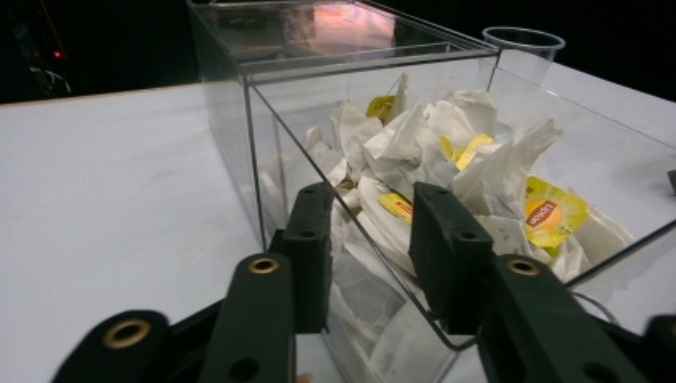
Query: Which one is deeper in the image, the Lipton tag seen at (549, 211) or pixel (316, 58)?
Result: pixel (316, 58)
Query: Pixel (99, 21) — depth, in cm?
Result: Pixel (99, 21) sits about 146.9 cm away.
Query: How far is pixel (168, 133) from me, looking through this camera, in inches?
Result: That's 13.0 in.
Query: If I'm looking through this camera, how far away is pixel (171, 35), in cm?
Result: 145.2 cm.
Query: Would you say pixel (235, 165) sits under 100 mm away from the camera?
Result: No.
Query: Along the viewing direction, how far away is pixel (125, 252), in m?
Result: That's 0.215 m.
